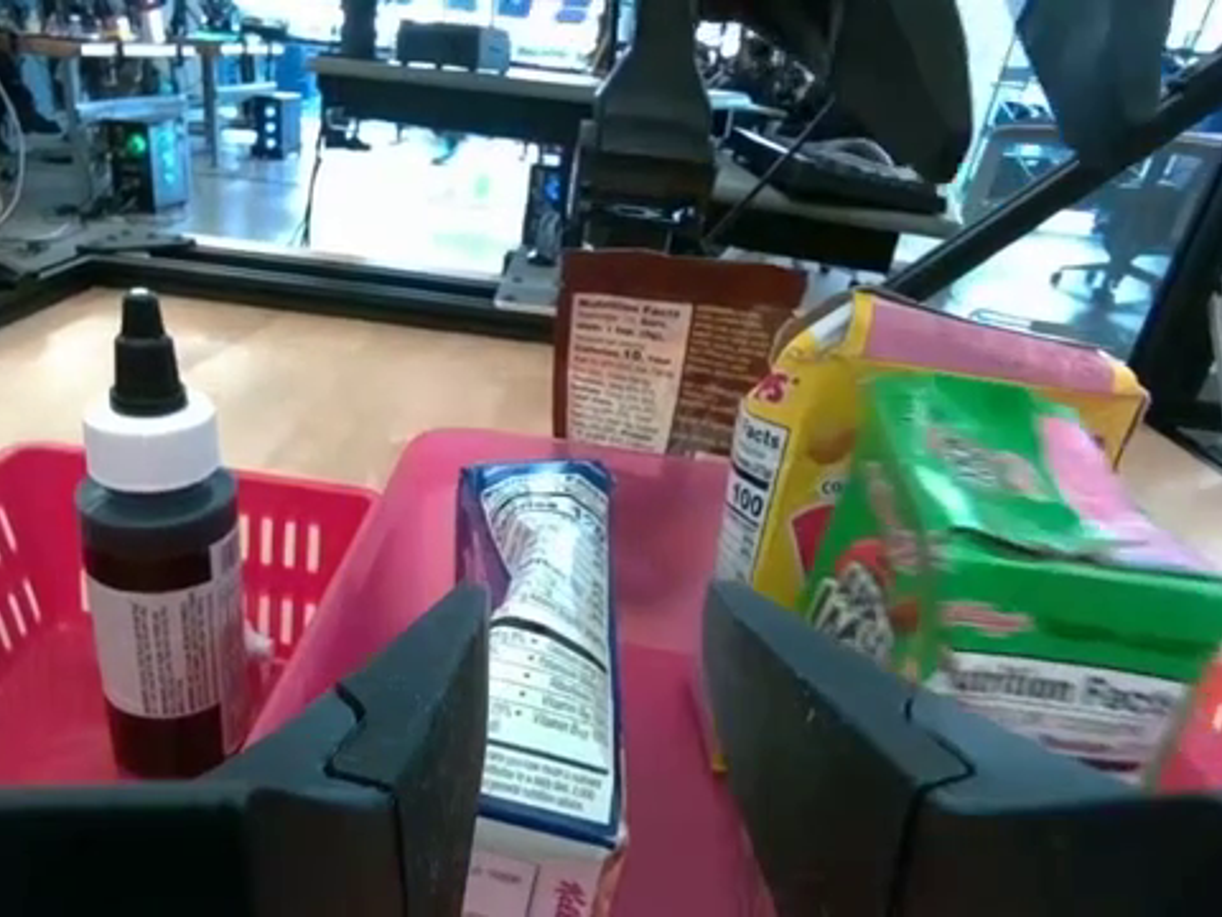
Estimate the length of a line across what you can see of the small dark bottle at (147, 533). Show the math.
True size ≈ 3.3 cm
Endpoints: (83, 536), (238, 529)
Size in pixels = √((238 − 83)² + (536 − 529)²) = 155 px
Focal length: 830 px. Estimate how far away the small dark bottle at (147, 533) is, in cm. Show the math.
Depth = focal length × true size ÷ size in pixels = 830 × 3.3 ÷ 155 = 17.7 cm
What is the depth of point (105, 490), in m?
0.18
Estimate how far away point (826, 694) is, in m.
0.07
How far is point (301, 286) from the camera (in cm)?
56.2
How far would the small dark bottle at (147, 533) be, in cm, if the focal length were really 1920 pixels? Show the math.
Depth = focal length × true size ÷ size in pixels = 1920 × 3.3 ÷ 155 = 40.9 cm
